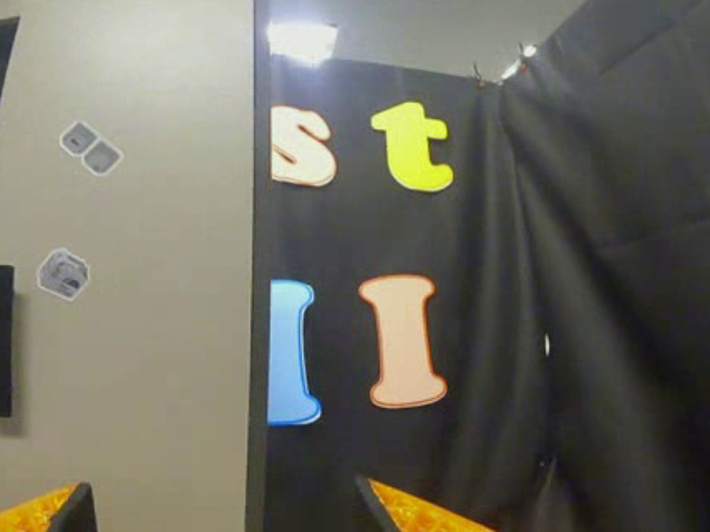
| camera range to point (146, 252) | 44.6 cm |
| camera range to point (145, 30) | 47.5 cm |
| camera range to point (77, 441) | 40.3 cm |
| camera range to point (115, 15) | 46.8 cm |
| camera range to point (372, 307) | 107.1 cm |
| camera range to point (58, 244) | 42.2 cm |
